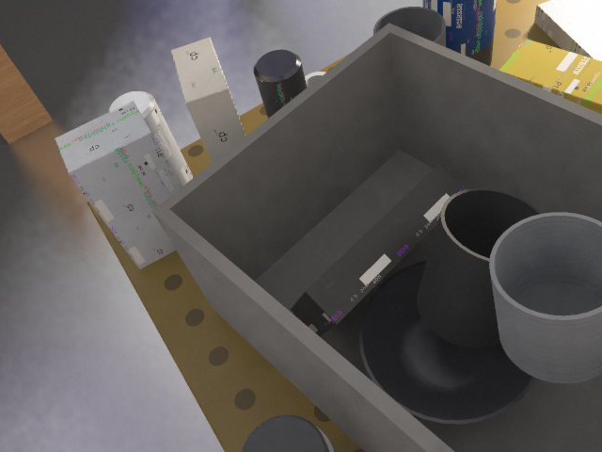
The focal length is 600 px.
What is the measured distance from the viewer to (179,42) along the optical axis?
2.23 m

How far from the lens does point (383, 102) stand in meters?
0.65

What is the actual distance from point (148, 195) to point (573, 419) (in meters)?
0.45

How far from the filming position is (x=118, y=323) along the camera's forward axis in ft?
5.05

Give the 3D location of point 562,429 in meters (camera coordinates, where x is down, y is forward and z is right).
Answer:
(0.171, 0.501, 0.220)

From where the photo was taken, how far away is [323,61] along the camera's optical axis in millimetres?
2011

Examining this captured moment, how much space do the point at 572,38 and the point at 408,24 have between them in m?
0.21

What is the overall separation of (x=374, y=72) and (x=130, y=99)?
266 mm

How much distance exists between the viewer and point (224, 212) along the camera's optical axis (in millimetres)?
557

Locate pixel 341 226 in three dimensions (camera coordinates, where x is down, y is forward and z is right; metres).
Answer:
(0.000, 0.671, 0.046)

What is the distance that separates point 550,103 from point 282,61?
286 mm

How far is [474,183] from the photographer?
65.4cm

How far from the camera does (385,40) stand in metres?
0.59

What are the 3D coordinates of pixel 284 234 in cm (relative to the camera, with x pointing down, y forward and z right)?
(0.9, 64.4, -1.7)

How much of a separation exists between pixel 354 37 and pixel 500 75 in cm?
161.5

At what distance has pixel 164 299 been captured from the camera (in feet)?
2.17

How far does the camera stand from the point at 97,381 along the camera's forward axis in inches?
57.19
